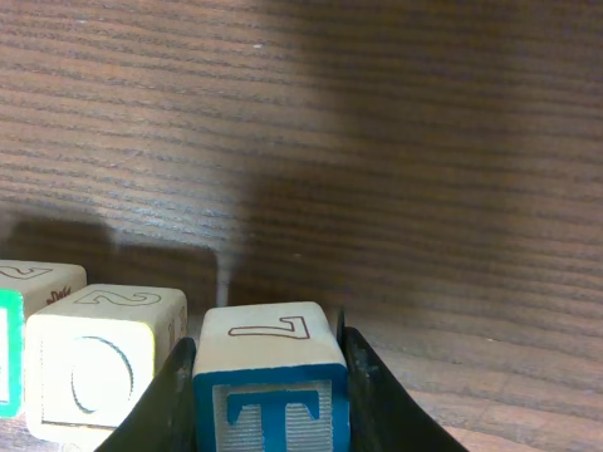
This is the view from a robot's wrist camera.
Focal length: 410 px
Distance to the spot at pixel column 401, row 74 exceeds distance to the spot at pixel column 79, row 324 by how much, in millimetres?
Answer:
Approx. 30 millimetres
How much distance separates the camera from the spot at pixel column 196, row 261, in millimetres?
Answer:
Approx. 114 millimetres
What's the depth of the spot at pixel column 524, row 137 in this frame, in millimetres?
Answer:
Approx. 115 millimetres
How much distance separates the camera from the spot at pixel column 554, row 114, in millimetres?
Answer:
Approx. 115 millimetres
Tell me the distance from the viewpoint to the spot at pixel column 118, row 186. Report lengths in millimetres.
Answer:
Approx. 111 millimetres
